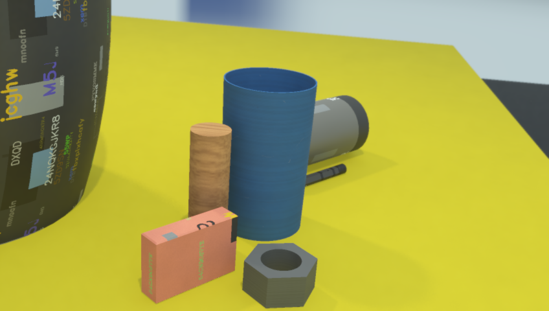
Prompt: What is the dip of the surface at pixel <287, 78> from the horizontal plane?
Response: 89 deg

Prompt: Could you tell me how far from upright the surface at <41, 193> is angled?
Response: 14 deg

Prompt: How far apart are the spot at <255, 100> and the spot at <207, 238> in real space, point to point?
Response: 9 cm

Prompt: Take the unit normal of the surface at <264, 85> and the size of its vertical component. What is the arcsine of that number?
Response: 1 deg

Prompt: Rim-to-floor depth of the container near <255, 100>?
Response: 10 cm

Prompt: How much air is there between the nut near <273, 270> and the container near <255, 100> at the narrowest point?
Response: 4 cm

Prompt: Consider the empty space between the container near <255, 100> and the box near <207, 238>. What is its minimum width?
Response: 3 cm

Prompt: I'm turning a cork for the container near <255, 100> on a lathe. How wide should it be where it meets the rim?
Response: 6 cm

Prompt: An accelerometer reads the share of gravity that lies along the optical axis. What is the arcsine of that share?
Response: 22 deg

